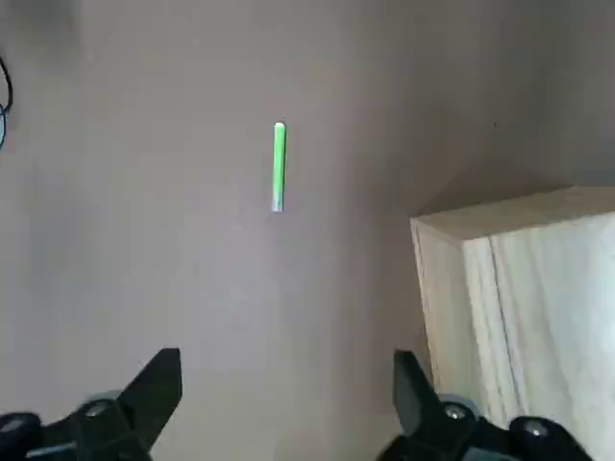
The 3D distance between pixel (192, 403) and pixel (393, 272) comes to 40.3 centimeters.
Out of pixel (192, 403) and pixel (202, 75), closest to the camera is pixel (202, 75).
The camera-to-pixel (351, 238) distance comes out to 58.1 centimeters.
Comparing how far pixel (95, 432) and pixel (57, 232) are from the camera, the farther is pixel (57, 232).
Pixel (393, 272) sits 58.6 centimeters from the camera.
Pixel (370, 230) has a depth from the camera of 57.8 centimeters.
